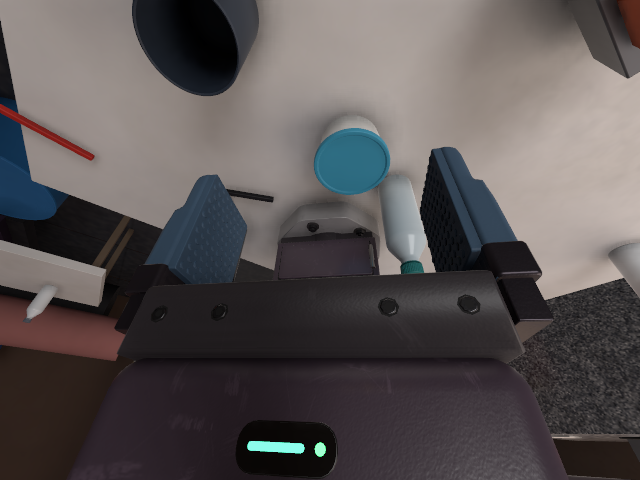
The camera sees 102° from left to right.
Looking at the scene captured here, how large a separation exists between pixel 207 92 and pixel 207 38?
0.365 ft

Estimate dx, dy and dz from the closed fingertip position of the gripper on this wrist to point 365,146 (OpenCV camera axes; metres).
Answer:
(0.062, -0.109, 0.238)

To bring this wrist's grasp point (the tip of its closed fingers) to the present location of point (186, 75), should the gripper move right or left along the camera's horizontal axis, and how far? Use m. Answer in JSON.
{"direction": "left", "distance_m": 0.143}

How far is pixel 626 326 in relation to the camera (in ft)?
6.353

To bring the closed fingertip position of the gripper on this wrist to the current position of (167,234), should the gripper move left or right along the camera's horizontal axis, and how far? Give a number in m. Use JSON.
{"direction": "left", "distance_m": 0.061}

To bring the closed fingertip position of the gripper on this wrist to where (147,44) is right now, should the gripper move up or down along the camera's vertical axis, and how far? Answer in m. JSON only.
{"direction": "up", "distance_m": 0.157}

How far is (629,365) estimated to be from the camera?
6.089 ft

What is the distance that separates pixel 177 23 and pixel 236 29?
113mm

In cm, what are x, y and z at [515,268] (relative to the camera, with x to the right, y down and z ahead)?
(5.1, 0.7, 6.8)

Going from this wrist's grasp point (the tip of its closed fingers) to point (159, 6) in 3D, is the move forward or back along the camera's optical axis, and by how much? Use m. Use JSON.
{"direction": "forward", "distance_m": 0.120}

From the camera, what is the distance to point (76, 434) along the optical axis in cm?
201.6

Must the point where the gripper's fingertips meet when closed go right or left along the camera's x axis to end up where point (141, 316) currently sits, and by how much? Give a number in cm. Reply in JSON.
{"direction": "left", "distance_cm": 5.1}

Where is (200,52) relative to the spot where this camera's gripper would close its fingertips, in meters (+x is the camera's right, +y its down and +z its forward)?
(-0.143, -0.198, 0.178)

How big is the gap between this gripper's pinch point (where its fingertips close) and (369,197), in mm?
416

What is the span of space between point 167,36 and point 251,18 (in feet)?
0.289

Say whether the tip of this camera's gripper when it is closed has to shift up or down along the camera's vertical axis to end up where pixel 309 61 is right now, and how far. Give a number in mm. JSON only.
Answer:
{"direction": "up", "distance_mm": 211}

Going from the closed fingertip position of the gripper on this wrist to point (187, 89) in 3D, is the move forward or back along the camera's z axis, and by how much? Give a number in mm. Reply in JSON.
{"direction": "forward", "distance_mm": 135}

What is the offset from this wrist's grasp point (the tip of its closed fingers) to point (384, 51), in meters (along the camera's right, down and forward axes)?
(0.080, -0.216, 0.201)

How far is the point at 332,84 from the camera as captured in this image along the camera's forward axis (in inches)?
14.28

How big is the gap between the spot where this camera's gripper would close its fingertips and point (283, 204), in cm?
43.2
